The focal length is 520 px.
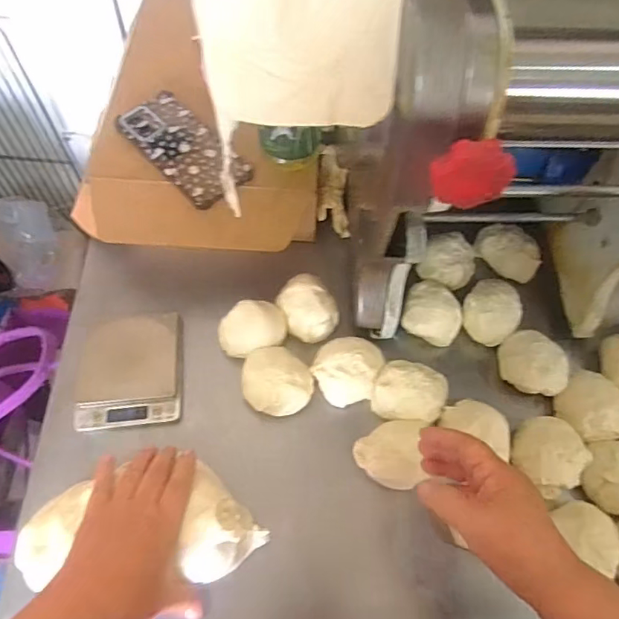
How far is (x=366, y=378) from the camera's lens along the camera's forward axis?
0.530 meters

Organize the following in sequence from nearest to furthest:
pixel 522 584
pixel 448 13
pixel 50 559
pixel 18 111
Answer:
pixel 448 13, pixel 522 584, pixel 50 559, pixel 18 111

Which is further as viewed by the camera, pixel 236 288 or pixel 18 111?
pixel 18 111

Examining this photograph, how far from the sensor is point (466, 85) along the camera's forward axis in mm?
284

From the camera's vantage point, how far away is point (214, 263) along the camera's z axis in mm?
630

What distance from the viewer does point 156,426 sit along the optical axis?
1.757 feet

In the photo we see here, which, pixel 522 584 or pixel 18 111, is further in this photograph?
pixel 18 111

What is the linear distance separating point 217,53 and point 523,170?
336mm

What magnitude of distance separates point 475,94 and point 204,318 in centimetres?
40.4

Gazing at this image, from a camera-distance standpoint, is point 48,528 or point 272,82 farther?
point 48,528

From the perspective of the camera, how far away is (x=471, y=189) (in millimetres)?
296

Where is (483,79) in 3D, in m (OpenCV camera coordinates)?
(0.095, -0.125, 0.282)

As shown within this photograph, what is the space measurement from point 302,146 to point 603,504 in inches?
18.39

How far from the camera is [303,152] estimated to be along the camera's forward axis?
1.858 ft

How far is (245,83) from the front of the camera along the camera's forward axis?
1.126 ft

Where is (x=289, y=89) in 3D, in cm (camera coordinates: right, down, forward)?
(-1.4, -14.5, 34.2)

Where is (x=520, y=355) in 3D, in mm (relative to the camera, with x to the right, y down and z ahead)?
(222, 49, 544)

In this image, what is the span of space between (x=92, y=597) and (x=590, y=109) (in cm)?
52.9

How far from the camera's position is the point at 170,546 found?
0.423 meters

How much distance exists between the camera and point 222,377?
566 mm

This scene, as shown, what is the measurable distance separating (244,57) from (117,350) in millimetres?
339

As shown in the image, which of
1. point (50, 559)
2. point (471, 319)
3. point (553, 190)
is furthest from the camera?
point (471, 319)

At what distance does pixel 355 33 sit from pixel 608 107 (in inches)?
8.84
